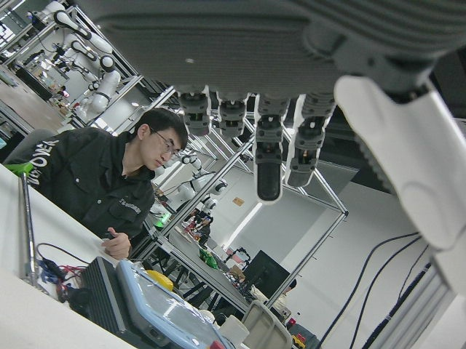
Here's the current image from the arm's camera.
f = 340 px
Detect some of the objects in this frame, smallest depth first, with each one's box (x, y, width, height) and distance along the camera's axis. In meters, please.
- metal rod: [21, 173, 16, 114]; 0.523 m
- blue plastic case: [116, 260, 117, 89]; 0.576 m

